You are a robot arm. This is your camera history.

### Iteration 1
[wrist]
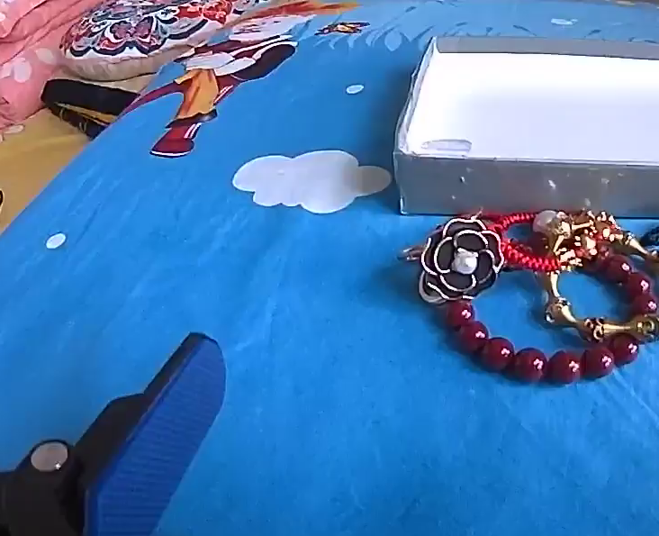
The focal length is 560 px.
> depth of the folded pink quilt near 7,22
82.8 cm
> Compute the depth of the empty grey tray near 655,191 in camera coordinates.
21.7 cm

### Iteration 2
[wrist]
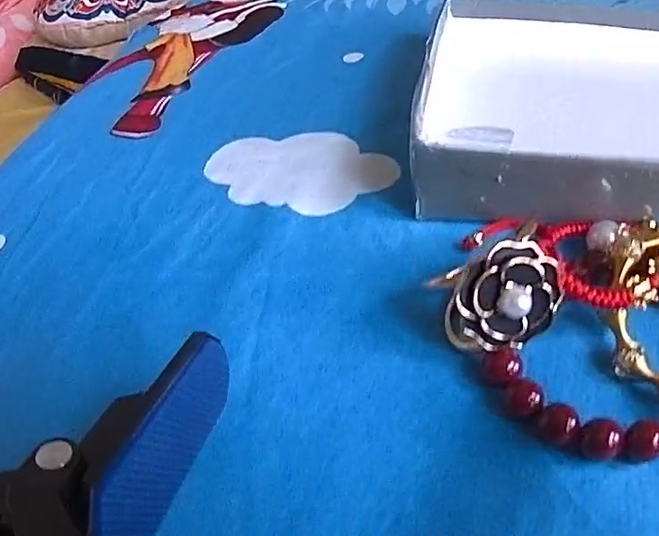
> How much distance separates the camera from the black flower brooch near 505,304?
13.9 cm
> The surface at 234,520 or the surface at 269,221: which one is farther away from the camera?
the surface at 269,221
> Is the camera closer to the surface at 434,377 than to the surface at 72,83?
yes

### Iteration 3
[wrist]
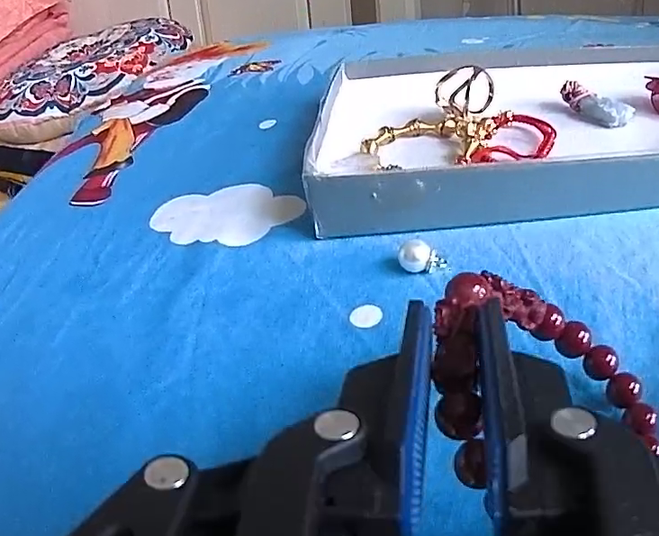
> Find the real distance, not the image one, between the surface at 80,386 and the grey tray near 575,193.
22.6 cm

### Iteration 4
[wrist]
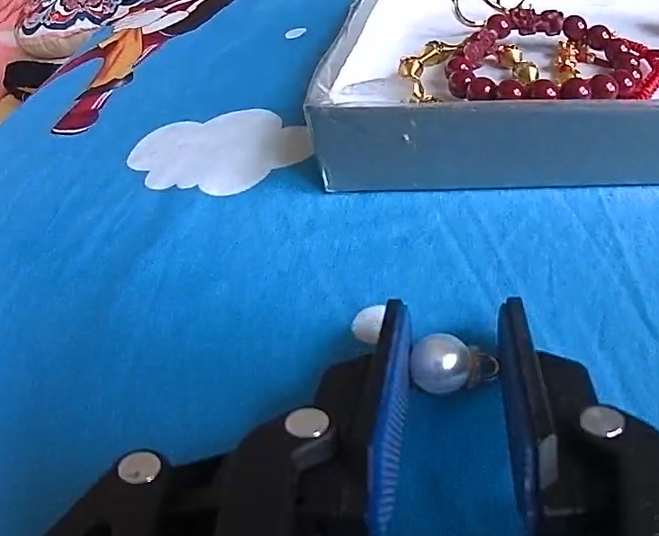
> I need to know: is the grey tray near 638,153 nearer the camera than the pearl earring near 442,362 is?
no
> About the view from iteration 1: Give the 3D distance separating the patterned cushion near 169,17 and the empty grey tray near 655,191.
68.7 cm
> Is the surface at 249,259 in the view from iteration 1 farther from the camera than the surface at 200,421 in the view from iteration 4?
yes
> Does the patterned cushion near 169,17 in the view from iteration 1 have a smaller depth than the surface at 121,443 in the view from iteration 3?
no
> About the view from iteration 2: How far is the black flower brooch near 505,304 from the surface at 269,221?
10.6 cm
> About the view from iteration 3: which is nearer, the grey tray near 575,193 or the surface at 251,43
the grey tray near 575,193
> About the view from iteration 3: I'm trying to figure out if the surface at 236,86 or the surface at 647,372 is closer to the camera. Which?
the surface at 647,372
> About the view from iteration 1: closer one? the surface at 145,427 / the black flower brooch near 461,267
the surface at 145,427
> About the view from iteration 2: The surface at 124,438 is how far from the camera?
8.5 cm
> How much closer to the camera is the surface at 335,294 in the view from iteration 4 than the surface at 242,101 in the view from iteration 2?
14.0 cm
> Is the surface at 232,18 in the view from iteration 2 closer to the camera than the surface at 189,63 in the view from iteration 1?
yes
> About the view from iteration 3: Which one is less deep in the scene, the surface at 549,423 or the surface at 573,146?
the surface at 549,423
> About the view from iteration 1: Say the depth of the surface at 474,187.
23.9 cm
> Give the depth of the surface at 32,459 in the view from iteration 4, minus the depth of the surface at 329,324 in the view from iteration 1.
-8.6 cm
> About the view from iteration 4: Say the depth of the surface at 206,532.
7.4 cm
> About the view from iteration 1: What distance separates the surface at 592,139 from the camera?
28.3 cm
